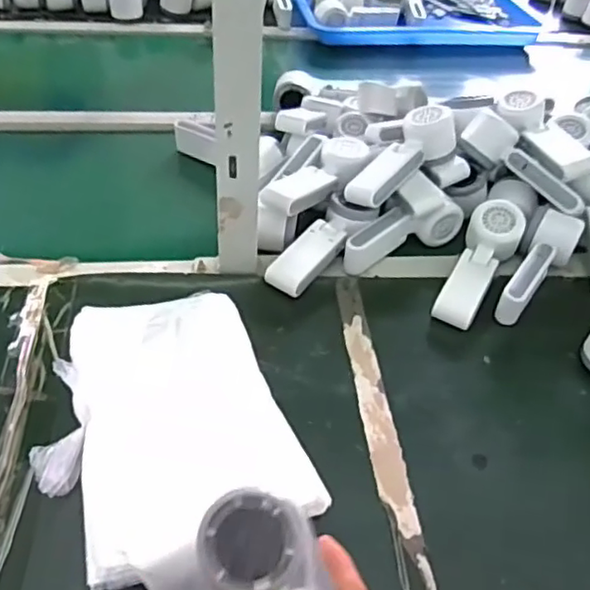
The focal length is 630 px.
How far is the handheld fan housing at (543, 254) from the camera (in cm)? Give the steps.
Opposite edges: (562, 213), (510, 326)
True size ~ 13.6 cm
Apparent size = sqrt((562 - 510)**2 + (326 - 213)**2) = 124 px
Depth = focal length * true size / apparent size = 630 * 13.6 / 124 = 69.1 cm
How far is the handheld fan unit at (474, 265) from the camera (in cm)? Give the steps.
Opposite edges: (508, 200), (454, 327)
True size ~ 15.0 cm
Apparent size = sqrt((508 - 454)**2 + (327 - 200)**2) = 138 px
Depth = focal length * true size / apparent size = 630 * 15.0 / 138 = 68.5 cm
